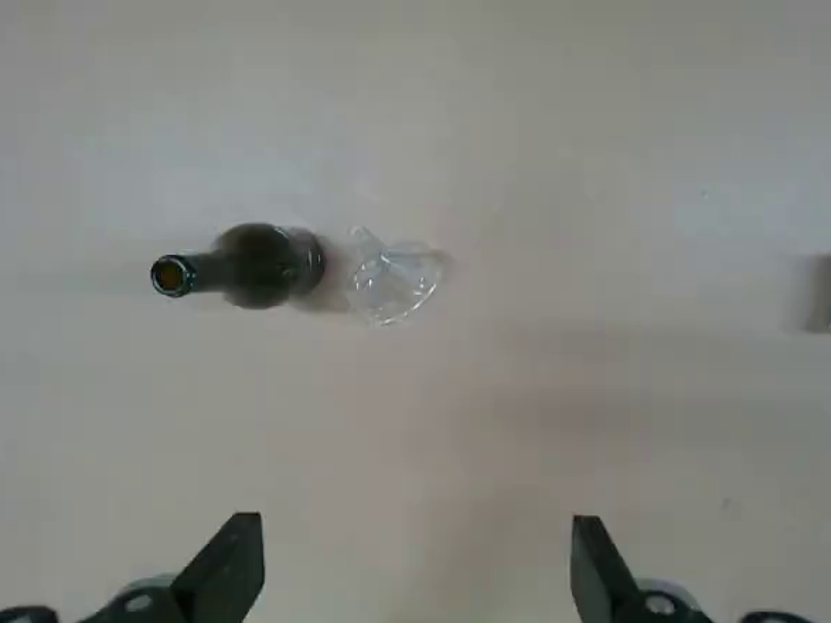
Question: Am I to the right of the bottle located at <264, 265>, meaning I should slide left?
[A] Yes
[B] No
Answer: A

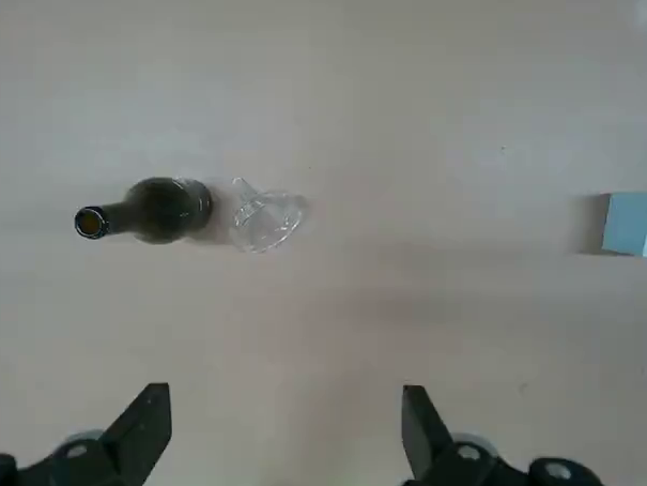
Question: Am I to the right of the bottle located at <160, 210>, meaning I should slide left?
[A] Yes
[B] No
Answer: A

